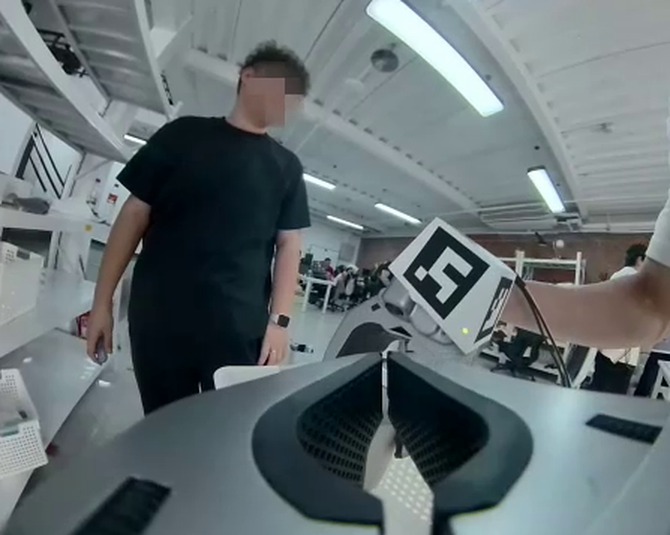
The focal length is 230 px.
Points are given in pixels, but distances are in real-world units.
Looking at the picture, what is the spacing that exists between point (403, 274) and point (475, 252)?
0.062m

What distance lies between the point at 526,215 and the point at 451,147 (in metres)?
2.203

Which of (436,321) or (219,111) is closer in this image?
(436,321)

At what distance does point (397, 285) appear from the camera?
18.4 cm

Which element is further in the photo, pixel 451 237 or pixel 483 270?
pixel 451 237

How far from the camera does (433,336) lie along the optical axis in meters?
0.170

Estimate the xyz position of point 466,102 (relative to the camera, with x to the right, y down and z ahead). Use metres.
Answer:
(1.213, -1.599, 1.596)

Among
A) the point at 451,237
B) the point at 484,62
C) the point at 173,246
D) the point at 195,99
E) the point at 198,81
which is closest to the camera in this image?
the point at 451,237

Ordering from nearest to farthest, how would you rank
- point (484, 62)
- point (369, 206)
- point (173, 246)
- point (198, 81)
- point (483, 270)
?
point (483, 270), point (173, 246), point (484, 62), point (198, 81), point (369, 206)

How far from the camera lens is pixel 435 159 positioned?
280.9 centimetres

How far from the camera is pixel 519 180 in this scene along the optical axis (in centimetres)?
249.8

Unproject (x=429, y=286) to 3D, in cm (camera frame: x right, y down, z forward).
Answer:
(7.0, 1.6, 16.0)

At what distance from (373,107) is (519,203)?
10.244 ft

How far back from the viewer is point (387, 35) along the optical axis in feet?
3.989

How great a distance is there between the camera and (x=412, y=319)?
18.2 centimetres

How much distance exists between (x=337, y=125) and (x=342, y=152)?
86.4 cm

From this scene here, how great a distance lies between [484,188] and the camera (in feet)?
10.184

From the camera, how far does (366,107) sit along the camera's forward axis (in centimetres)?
218.2

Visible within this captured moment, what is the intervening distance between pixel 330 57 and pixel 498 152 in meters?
2.235

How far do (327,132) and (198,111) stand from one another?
209.4cm

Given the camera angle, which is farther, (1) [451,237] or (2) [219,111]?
(2) [219,111]

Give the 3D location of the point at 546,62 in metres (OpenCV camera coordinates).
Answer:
(1.492, -1.530, 0.805)

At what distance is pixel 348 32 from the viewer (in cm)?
128.8
